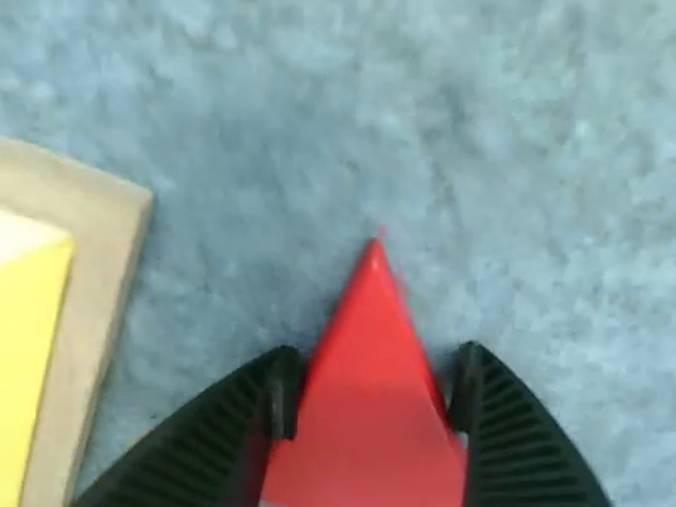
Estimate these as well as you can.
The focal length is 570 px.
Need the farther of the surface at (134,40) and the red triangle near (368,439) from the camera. the red triangle near (368,439)
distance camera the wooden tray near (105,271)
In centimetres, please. 10.1 cm
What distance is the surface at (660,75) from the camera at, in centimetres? 9.1 cm
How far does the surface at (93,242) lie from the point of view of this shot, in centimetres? 9.9 cm
